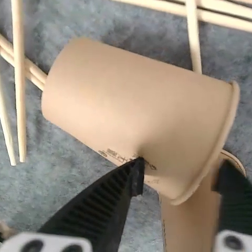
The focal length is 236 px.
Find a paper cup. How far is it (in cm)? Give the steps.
Location: (136, 110)
Edge pixels: (42, 95), (222, 148)
Size in the image = √((222 - 42)² + (148 - 95)²) = 188 px
Physical size ≈ 9.7 cm
Depth = focal length · physical size / size in the image = 236 · 9.7 / 188 = 12.2 cm
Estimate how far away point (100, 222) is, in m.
0.087
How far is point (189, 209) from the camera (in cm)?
13.7
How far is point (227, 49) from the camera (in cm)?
14.5
